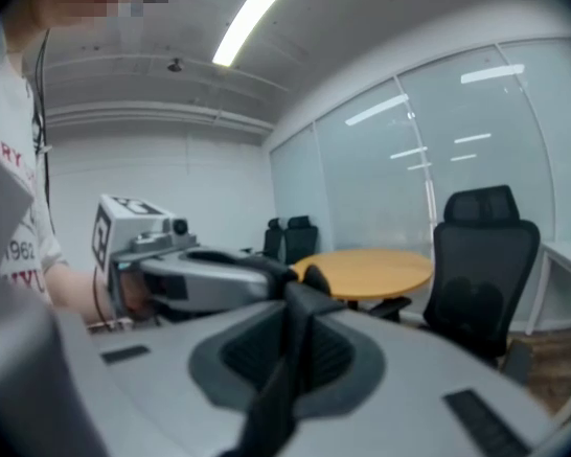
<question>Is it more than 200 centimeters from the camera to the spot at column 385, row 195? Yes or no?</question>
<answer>No.</answer>
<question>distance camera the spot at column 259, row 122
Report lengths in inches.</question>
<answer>I'd say 85.5 inches.</answer>
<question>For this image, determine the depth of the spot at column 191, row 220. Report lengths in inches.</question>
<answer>About 78.8 inches from the camera.</answer>
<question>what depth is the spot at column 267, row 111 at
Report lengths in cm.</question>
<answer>The spot at column 267, row 111 sits about 245.6 centimeters away.</answer>
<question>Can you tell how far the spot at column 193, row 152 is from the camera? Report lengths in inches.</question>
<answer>Close to 79.9 inches.</answer>
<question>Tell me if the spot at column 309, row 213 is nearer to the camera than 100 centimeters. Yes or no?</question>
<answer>No.</answer>
